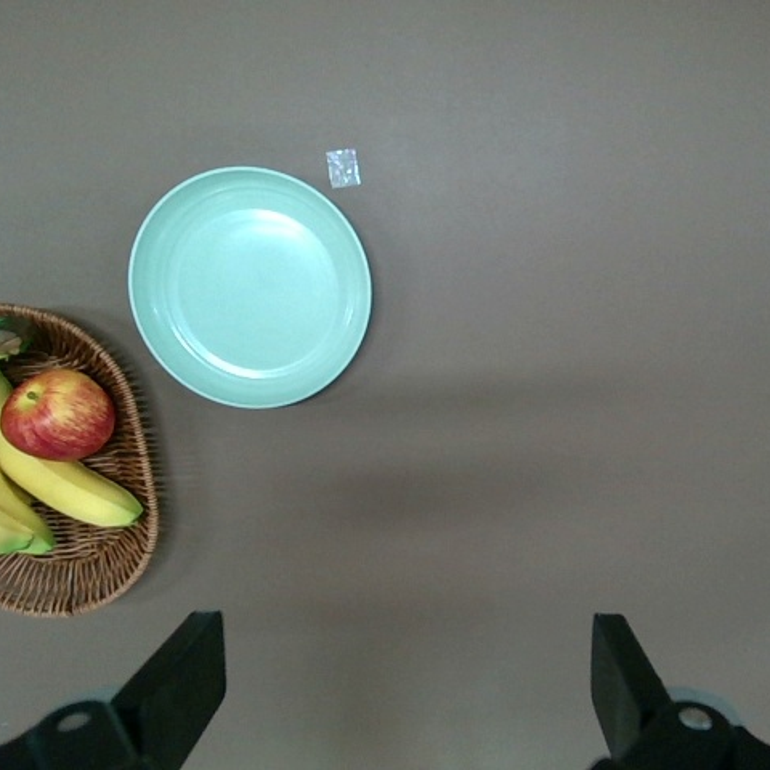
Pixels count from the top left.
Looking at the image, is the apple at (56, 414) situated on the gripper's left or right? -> Left.
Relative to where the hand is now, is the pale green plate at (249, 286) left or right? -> Left.
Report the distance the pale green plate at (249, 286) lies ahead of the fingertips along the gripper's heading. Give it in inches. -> 14.9 inches.
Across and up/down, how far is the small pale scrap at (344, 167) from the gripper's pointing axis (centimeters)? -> Left by 7.8 centimeters, up by 21.8 centimeters.
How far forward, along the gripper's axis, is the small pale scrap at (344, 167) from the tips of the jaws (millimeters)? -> 375 millimeters.
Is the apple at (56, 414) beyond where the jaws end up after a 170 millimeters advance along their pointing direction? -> Yes.
